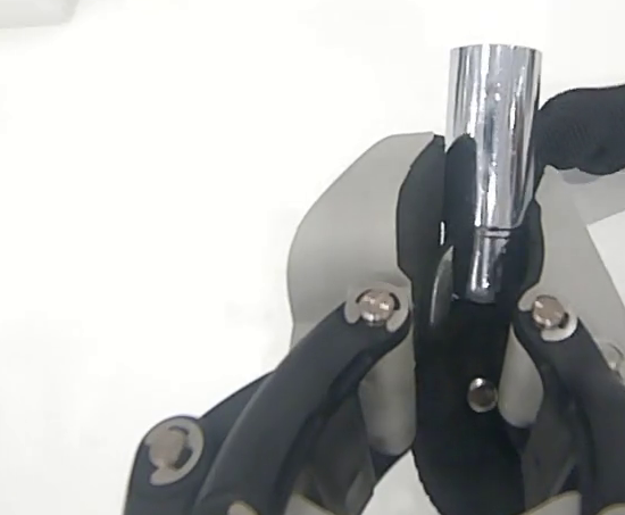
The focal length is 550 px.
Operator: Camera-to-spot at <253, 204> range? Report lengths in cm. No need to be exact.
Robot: 19 centimetres
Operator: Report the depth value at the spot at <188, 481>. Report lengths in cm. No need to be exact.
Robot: 8 centimetres
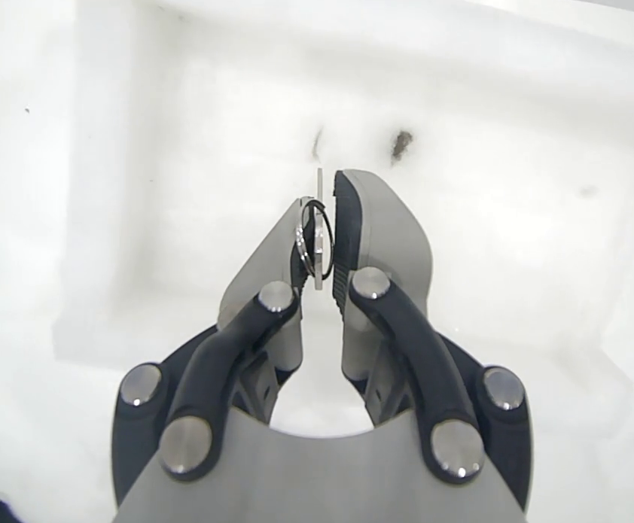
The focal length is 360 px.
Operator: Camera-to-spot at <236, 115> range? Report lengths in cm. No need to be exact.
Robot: 15 centimetres
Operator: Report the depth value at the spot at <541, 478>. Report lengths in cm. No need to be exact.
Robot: 26 centimetres
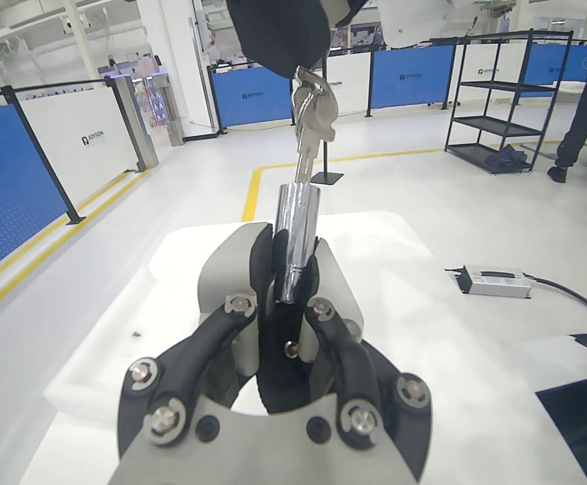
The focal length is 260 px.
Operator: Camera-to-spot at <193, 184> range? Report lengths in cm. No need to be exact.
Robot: 288 centimetres
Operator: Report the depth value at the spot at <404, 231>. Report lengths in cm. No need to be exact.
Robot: 60 centimetres
